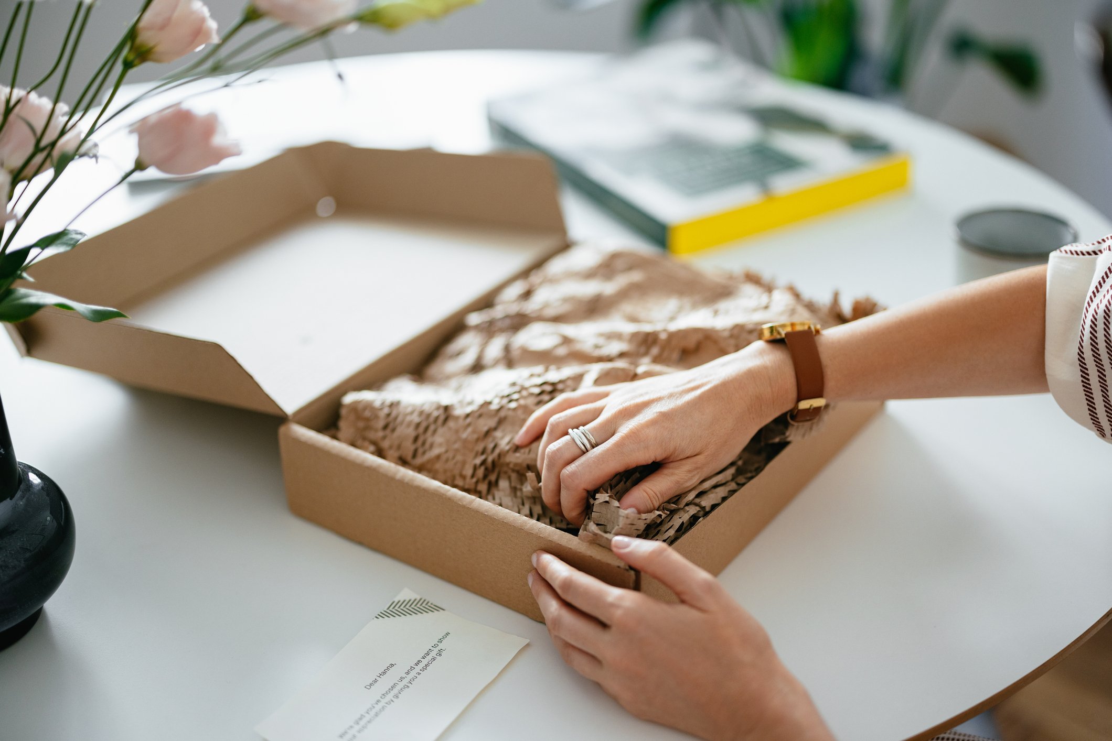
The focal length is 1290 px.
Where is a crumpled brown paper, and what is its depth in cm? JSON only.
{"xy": [577, 352], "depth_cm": 80.5}
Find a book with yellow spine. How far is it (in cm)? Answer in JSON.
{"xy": [699, 144], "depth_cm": 112.2}
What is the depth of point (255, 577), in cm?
73.5
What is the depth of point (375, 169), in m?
1.009
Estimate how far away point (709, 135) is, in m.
1.136
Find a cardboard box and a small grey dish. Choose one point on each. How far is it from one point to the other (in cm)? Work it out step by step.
Cardboard box: at (358, 322), depth ≈ 85.5 cm
Small grey dish: at (1014, 233), depth ≈ 89.0 cm
Difference in the image plane ≈ 45.2 cm
Depth difference = 89.0 - 85.5 = 3.5 cm
Total distance = √(difference in the image plane² + depth difference²) = √(45.2² + 3.5²) = 45.3 cm
